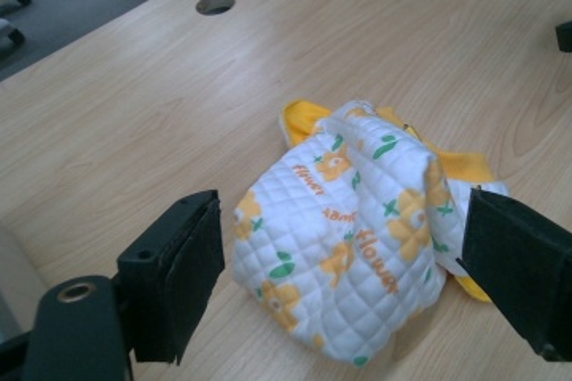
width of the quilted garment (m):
0.113
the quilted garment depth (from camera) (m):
0.195
